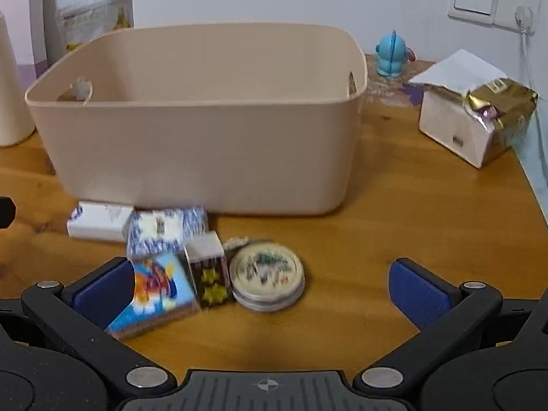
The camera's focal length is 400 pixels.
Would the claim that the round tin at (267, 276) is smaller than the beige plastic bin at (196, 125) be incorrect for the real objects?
No

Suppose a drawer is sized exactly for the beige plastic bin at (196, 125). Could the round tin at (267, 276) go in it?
Yes

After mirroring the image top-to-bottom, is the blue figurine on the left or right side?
Right

